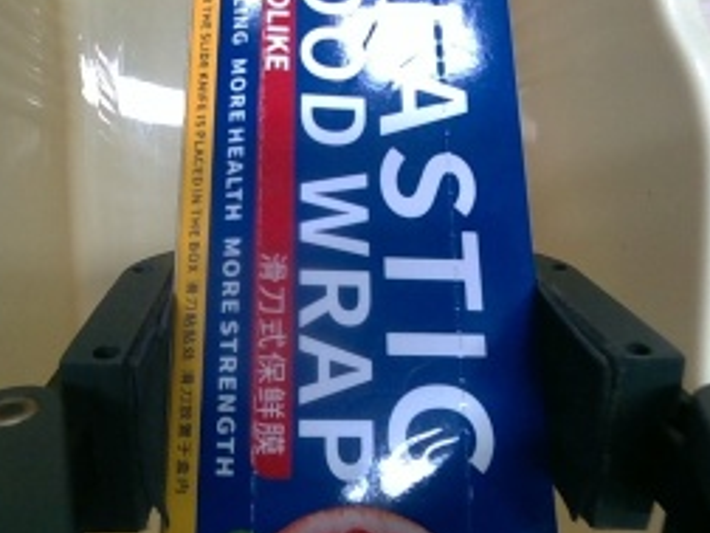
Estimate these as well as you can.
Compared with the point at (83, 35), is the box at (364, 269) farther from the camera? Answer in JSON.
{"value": false}

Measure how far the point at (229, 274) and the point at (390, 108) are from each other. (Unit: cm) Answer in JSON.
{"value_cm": 3.6}

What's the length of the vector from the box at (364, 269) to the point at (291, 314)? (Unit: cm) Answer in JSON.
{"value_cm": 1.3}

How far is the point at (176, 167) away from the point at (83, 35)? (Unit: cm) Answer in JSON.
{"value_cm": 6.0}

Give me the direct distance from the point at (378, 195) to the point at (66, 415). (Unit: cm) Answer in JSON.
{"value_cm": 5.3}

